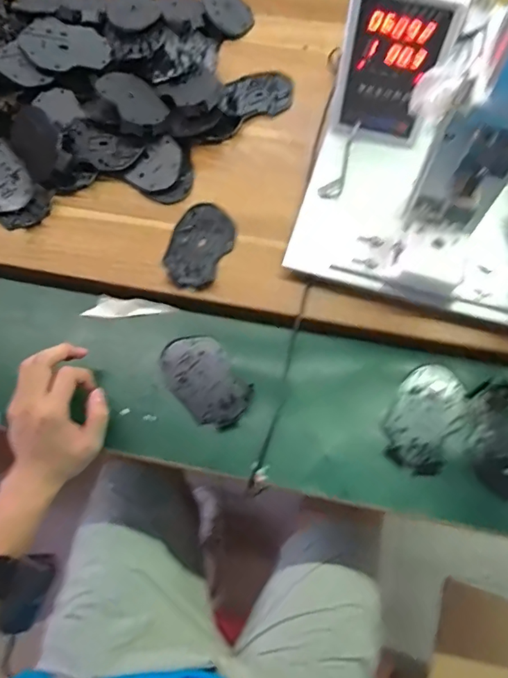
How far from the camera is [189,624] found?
602 mm

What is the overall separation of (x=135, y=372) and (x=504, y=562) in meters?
1.065

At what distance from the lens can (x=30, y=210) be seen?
598mm

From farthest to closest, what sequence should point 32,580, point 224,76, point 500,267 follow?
point 224,76 > point 500,267 > point 32,580

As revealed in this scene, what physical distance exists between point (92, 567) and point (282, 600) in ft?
0.819

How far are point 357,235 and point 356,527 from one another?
0.375m

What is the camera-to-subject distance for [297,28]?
738 mm

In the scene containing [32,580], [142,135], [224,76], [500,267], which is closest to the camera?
[32,580]

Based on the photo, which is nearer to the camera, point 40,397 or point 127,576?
point 40,397

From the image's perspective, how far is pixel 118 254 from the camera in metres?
0.578

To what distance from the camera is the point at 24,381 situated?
493 millimetres

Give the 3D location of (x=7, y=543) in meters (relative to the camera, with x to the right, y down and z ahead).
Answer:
(-0.247, 0.205, 0.494)

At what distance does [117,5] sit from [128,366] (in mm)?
528

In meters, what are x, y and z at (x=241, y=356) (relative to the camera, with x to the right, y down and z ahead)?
(-0.014, 0.019, 0.557)

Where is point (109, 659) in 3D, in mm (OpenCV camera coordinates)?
(-172, 382, 587)

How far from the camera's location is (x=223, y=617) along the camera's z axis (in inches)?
41.82

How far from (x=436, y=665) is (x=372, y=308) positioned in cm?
57.3

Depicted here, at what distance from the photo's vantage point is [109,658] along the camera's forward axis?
58.7cm

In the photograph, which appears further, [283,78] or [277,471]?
[283,78]

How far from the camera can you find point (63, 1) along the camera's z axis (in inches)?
27.61

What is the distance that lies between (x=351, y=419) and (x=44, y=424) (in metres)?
0.318

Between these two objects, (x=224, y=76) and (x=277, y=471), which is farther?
(x=224, y=76)

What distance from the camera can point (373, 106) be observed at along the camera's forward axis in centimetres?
57.2
